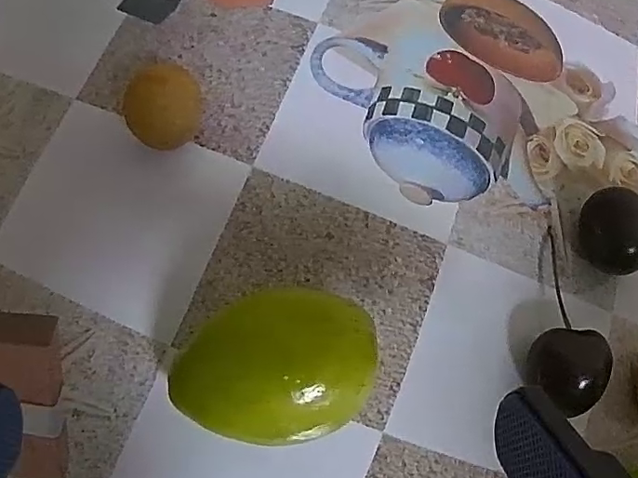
the green fruit @ column 282, row 367 physical width ... 1.9 inches
the green fruit @ column 282, row 367 camera depth ... 5.0 inches
